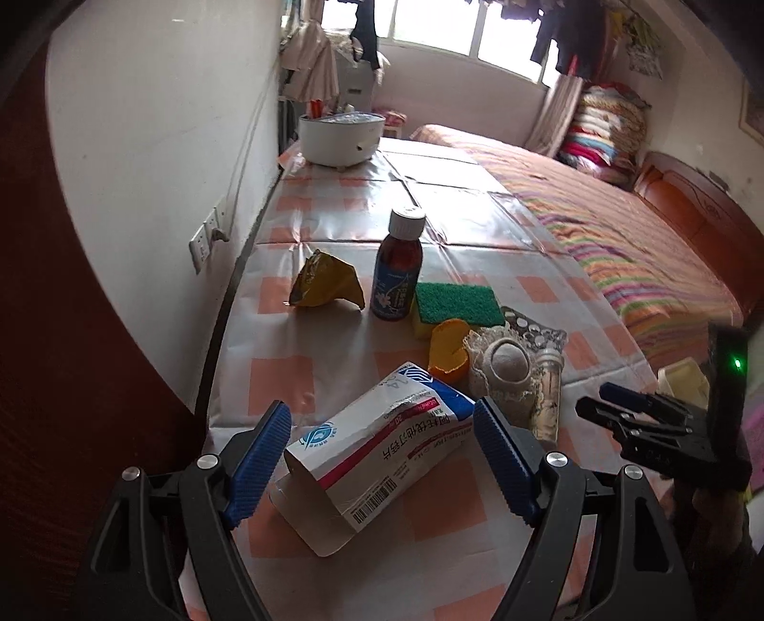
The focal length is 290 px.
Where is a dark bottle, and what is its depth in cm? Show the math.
Pixel: (399, 257)
Edges: (376, 259), (421, 266)
Size in pixels = √((421 - 376)² + (266 - 259)²) = 46 px
Physical size ≈ 4.0 cm
Distance from the camera = focal length · physical size / size in pixels = 290 · 4.0 / 46 = 25.2 cm
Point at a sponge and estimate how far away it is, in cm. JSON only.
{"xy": [439, 303], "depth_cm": 28.0}
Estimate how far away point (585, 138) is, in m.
1.81
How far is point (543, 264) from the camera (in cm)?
42.8
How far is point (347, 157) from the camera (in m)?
0.56
